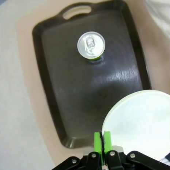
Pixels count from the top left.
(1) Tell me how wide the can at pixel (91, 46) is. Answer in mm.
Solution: 51 millimetres.
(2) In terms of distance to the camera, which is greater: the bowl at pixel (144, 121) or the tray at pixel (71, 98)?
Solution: The tray.
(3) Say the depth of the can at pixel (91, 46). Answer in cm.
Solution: 23.3 centimetres.
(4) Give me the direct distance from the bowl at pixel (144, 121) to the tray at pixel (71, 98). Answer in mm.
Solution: 248 millimetres.
